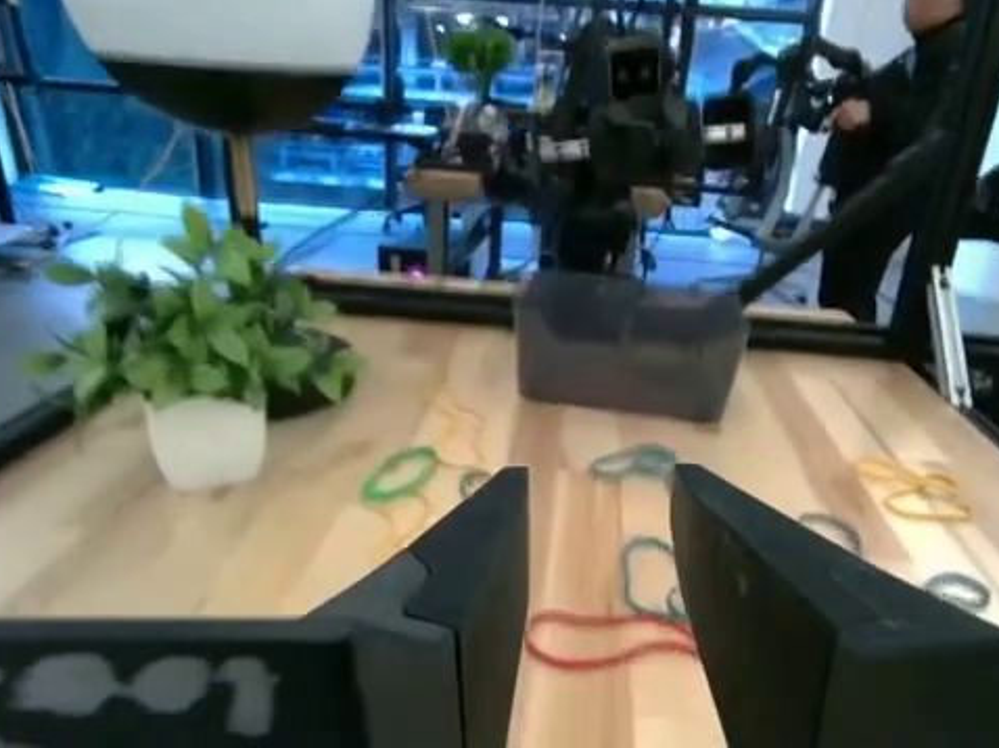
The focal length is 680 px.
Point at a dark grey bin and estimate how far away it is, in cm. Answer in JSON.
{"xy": [632, 347], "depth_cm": 55.0}
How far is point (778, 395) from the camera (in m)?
0.631
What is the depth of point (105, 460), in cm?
45.3
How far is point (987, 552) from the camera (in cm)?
42.4
